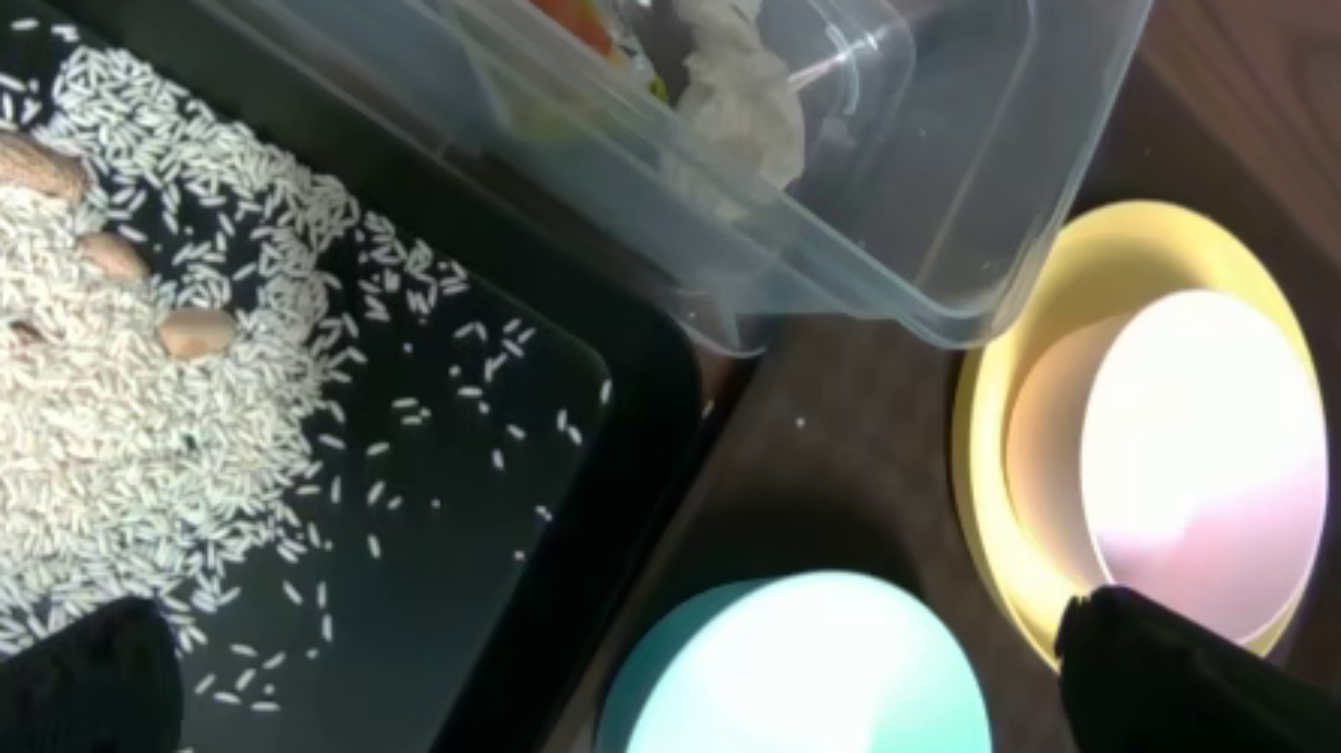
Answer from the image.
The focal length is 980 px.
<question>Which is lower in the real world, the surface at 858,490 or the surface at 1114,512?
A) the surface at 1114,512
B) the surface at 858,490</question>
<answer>B</answer>
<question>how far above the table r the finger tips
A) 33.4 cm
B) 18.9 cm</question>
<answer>B</answer>
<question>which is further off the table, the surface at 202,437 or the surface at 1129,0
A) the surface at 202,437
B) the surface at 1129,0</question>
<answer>B</answer>
